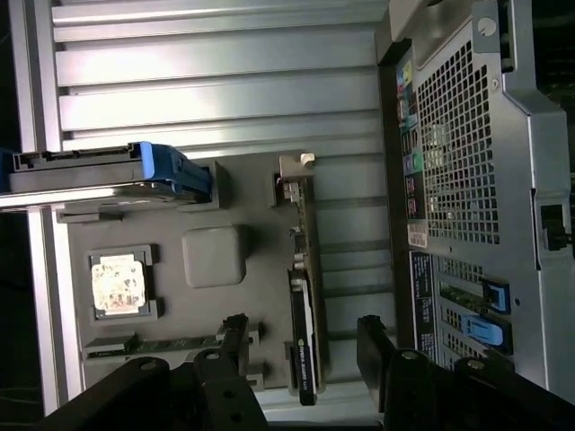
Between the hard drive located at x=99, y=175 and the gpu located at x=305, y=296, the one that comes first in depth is the hard drive.
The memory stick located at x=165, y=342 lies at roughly 304 mm from the camera.
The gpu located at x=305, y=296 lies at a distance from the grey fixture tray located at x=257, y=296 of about 86 mm.
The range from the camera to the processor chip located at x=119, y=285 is 295 mm.
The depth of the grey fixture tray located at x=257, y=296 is 313 mm.
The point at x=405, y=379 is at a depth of 89 mm.
